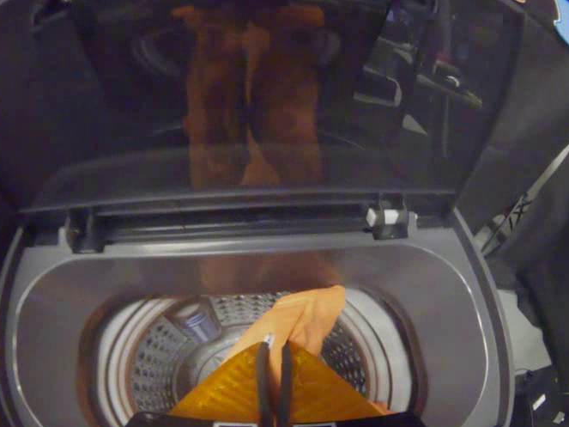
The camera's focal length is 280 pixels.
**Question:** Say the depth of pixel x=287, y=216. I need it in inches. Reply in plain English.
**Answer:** I'd say 7.7 in.

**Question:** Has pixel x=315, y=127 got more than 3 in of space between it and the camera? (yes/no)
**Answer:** Yes.

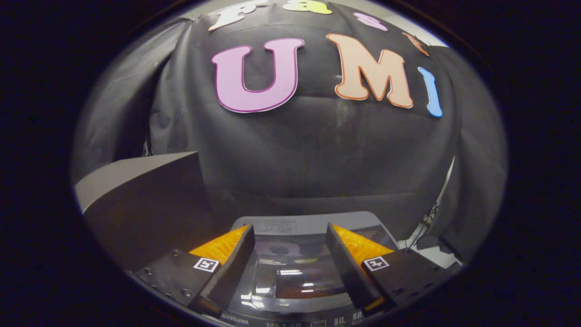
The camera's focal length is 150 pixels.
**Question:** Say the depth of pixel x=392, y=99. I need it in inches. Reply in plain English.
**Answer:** I'd say 14.0 in.

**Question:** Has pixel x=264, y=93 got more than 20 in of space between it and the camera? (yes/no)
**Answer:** No.

